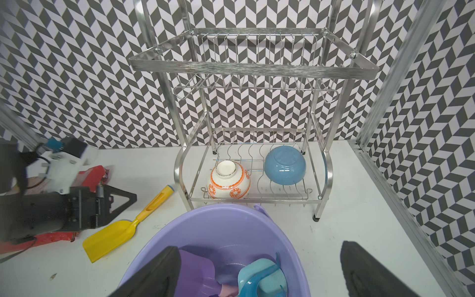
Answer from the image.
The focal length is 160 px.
<question>Name the side of the purple scoop at x=195, y=268 where the spade at x=112, y=239 isn't, left or right.
A) right
B) left</question>
<answer>A)</answer>
<question>Nudging the purple scoop at x=195, y=268 sideways with fingers on its right side in the camera's view: away from the gripper or toward the gripper?
A) away from the gripper
B) toward the gripper</question>
<answer>A)</answer>
<question>If the spade at x=112, y=239 and the purple scoop at x=195, y=268 swapped places, would the spade at x=112, y=239 look bigger to the camera afterward?
A) yes
B) no</question>
<answer>A)</answer>
<question>If an object at the centre and the spade at x=112, y=239 were listed from right to left, would the spade at x=112, y=239 be listed after or before the centre object?
A) before
B) after</question>
<answer>B)</answer>
